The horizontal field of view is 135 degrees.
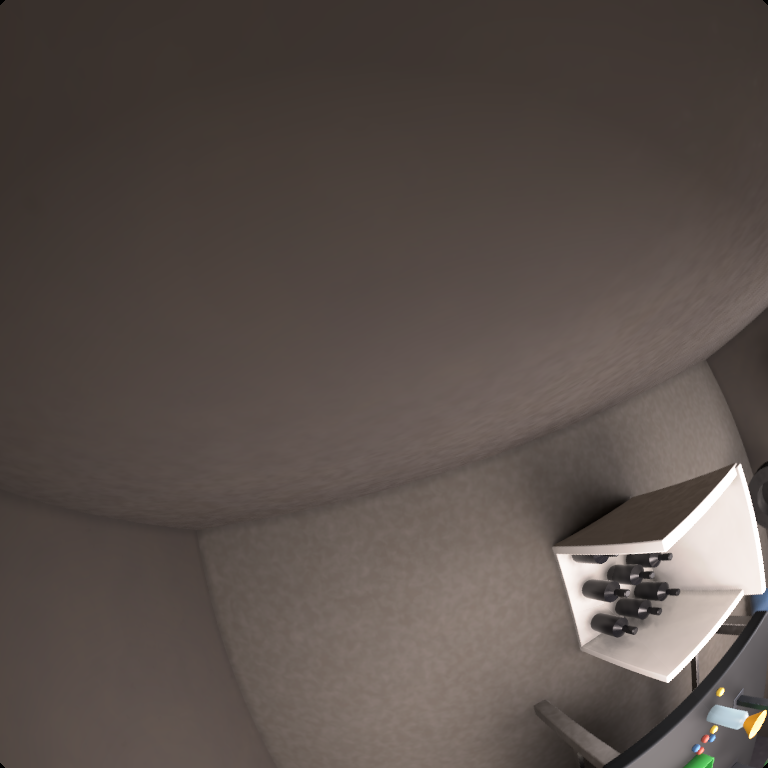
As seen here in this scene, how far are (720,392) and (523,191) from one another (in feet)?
10.98

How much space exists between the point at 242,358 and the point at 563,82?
0.35 m

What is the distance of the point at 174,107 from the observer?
0.304ft

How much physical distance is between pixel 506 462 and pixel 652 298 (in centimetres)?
127.5

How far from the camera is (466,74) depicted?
0.382 feet

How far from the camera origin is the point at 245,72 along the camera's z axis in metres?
0.09

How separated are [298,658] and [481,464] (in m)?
1.34

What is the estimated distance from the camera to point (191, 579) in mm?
1129

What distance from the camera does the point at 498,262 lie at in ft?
0.90

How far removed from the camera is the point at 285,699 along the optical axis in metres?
0.99

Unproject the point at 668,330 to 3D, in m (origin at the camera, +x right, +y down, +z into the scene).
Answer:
(0.798, -0.150, 0.659)

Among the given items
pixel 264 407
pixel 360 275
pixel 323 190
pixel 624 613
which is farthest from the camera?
pixel 624 613

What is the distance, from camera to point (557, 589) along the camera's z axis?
4.158 ft

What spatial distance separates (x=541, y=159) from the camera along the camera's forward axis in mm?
177

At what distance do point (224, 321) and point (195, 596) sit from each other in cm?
152.3

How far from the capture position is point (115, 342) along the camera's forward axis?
211 millimetres

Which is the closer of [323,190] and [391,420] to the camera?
[323,190]

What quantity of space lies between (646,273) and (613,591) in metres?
1.45

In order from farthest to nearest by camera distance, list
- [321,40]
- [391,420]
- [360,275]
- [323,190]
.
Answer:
[391,420] > [360,275] > [323,190] > [321,40]

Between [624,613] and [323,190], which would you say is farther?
[624,613]

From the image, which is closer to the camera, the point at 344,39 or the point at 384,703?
the point at 344,39

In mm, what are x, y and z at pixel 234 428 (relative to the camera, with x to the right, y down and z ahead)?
(-214, 64, 430)

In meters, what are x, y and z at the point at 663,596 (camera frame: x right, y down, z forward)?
(1.433, 1.090, 0.964)
